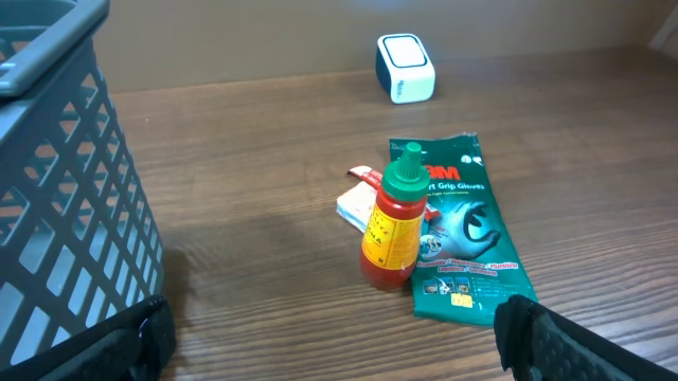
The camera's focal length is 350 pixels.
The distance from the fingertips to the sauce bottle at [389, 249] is 24.2 centimetres.
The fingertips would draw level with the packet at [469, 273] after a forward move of 23.1 centimetres.
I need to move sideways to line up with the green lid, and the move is 5.5 centimetres right.
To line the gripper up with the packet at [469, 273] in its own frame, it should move 14.3 centimetres right and 17.6 centimetres down.
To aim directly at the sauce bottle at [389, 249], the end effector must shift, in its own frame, down.
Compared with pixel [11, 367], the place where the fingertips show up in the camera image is higher.
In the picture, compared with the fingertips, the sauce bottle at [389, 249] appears higher.
